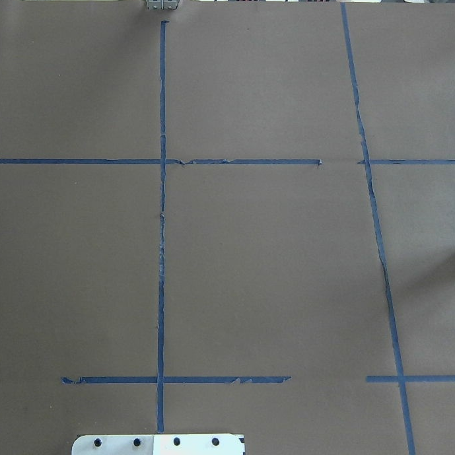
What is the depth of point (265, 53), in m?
0.988
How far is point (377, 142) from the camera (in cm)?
91.3
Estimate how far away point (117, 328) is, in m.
0.786
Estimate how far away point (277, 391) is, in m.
0.752
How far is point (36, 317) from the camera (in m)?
0.790
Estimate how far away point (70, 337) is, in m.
0.781
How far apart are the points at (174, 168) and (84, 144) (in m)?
0.183
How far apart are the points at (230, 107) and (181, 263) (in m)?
0.343
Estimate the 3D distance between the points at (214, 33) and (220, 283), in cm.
55.7
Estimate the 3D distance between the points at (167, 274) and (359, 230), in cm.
36.4
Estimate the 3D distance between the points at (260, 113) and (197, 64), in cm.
17.5
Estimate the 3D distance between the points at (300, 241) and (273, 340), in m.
0.187
